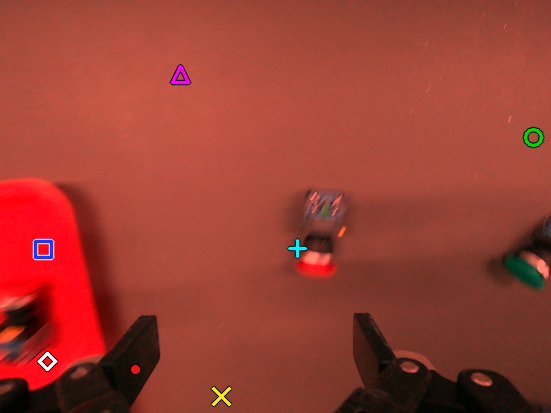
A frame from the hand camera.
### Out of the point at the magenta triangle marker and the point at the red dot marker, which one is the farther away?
The point at the magenta triangle marker

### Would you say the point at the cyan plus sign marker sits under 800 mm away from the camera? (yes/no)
Yes

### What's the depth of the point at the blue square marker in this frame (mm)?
334 mm

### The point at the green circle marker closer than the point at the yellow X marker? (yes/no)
Yes

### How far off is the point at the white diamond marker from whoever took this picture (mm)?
358 mm

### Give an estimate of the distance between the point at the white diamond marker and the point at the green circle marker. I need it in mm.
550 mm

